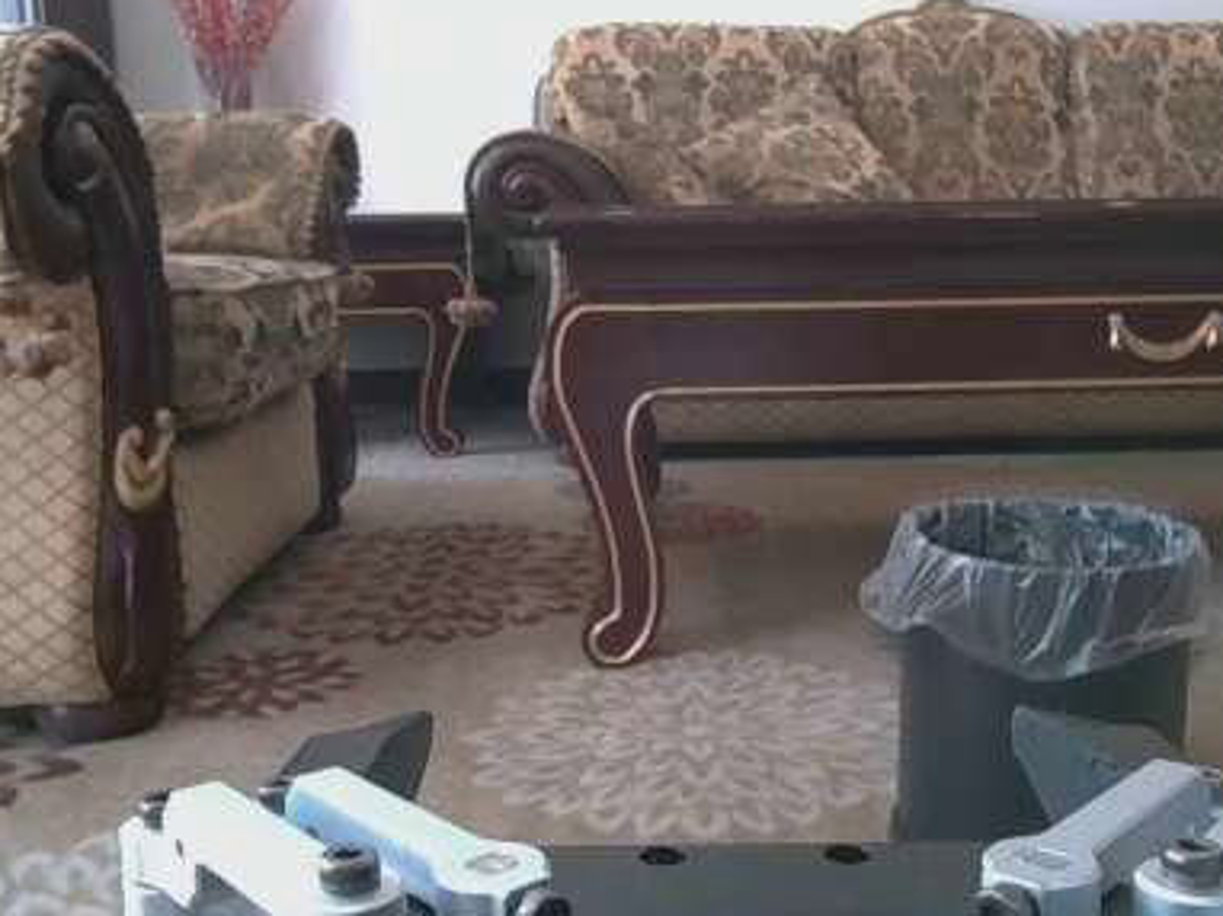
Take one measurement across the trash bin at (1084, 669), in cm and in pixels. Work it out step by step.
Actual size ≈ 20.0 cm
Opposite edges: (901, 669), (1186, 669)
Size in pixels = 1186 − 901 = 285 px
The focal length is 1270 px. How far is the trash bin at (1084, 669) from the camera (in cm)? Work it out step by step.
Depth = focal length × actual size / size in pixels = 1270 × 20.0 / 285 = 89.1 cm
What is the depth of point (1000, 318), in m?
1.364
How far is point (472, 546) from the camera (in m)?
1.938
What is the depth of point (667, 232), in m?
1.259
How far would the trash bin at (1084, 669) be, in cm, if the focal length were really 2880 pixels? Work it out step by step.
Depth = focal length × actual size / size in pixels = 2880 × 20.0 / 285 = 202.1 cm
